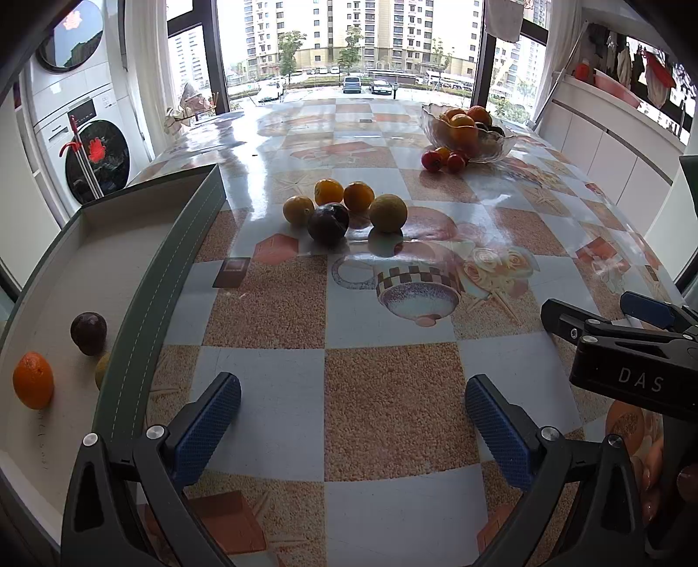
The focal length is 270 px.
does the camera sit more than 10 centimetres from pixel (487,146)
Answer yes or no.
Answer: yes
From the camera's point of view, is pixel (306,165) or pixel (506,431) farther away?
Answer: Pixel (306,165) is farther.
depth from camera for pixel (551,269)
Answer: That's 16.2 centimetres.
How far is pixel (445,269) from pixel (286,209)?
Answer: ~11.3 centimetres
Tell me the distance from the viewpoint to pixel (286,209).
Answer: Roughly 17.5 centimetres from the viewpoint.
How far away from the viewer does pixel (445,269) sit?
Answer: About 15.9 centimetres.
